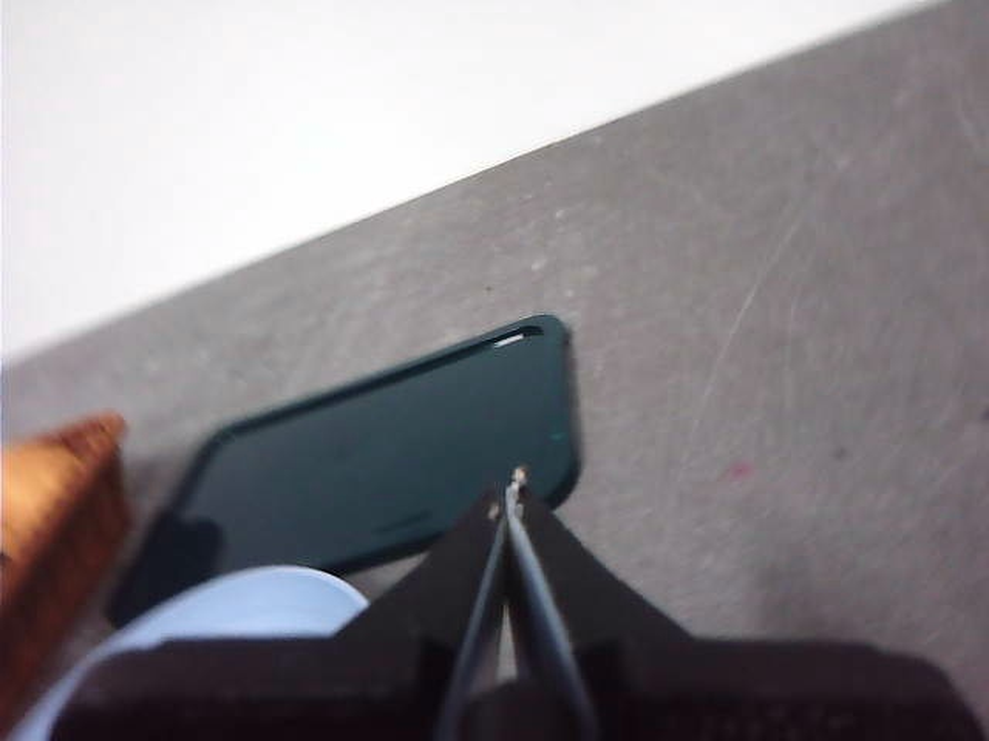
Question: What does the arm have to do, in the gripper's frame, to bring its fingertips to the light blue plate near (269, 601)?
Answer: 10.3 centimeters to the left, then 13.1 centimeters down, then 14.1 centimeters forward

